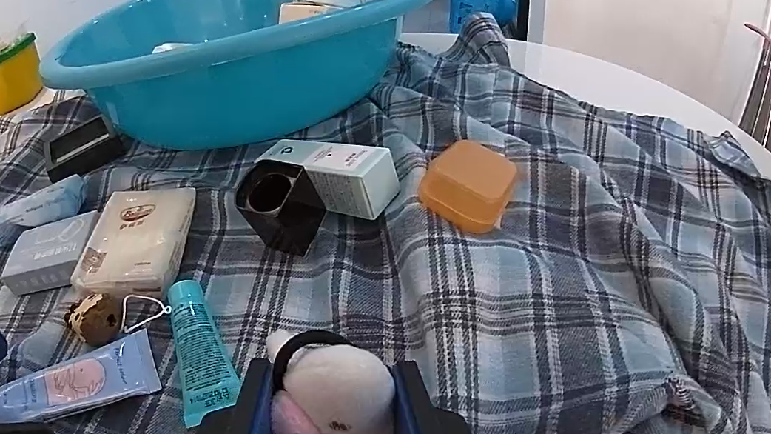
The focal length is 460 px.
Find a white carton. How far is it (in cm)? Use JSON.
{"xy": [356, 180], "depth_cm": 21.4}
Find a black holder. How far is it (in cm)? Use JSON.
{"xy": [294, 213], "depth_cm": 21.4}
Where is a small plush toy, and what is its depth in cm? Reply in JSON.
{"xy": [335, 404], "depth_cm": 10.0}
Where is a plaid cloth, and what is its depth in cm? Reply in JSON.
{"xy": [631, 330], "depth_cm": 15.0}
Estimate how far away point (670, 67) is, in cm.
116.8
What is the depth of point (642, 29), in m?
1.116
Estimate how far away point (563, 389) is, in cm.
14.1
